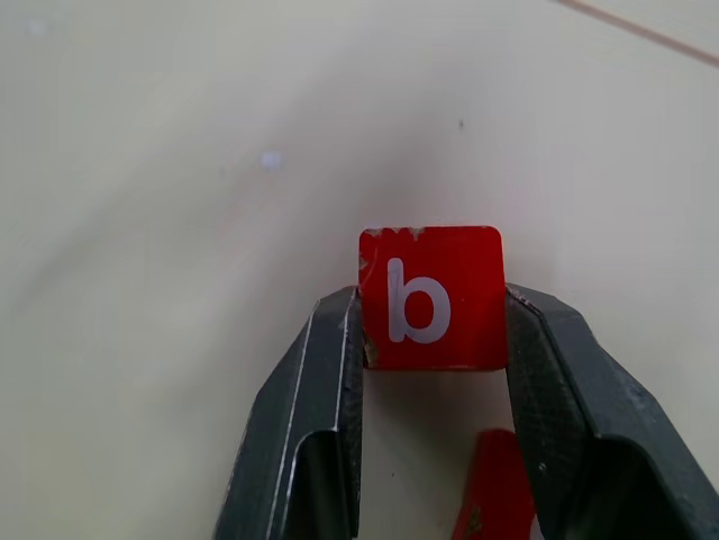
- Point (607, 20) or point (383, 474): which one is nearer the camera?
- Point (383, 474) is closest.
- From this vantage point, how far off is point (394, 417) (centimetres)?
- Point (394, 417) sits about 9.5 cm away.
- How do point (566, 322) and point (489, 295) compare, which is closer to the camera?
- Point (566, 322), I think.
